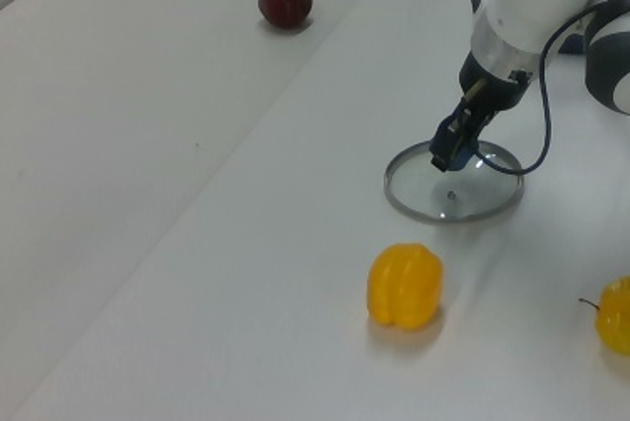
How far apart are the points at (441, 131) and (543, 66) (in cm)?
13.4
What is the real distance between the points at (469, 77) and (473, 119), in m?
0.051
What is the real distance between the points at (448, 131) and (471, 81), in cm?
6.0
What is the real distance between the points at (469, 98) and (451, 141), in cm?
5.1
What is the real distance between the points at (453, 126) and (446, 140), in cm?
2.0
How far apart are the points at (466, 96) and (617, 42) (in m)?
0.208
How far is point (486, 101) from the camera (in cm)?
108.5
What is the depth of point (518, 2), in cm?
97.3
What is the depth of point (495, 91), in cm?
107.2
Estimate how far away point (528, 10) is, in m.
0.971
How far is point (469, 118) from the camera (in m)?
1.108
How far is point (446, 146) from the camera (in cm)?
112.1
